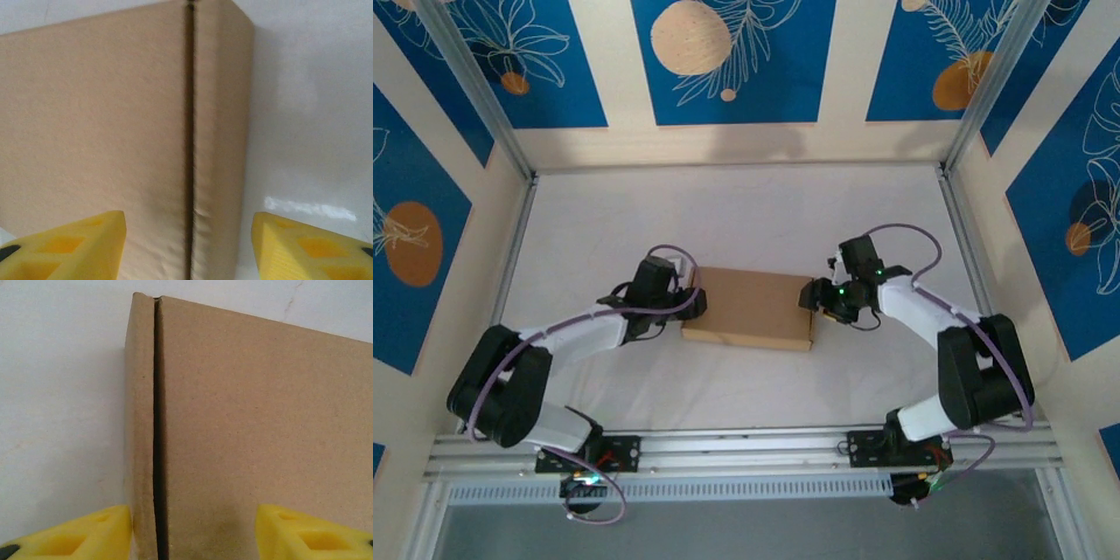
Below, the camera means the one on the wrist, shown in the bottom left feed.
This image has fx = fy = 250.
Prompt: i need the depth for the box at [252, 411]
Response: About 113 mm from the camera.

Prompt: Camera distance of the spot at pixel [146, 413]?
Response: Its depth is about 93 mm.

Prompt: Can you tell if the spot at pixel [165, 488] is more than 40 mm away from the camera?
Response: yes

Prompt: Looking at this photo, what's the depth of the spot at pixel [38, 515]?
Response: 120 mm, roughly.

Prompt: Depth reading at the spot at pixel [148, 341]?
Response: 99 mm from the camera.

Prompt: Less than 200 mm from the camera: is that where the spot at pixel [207, 540] is?
Response: yes

Prompt: What is the distance between the camera and the spot at pixel [272, 476]?
Response: About 111 mm from the camera.

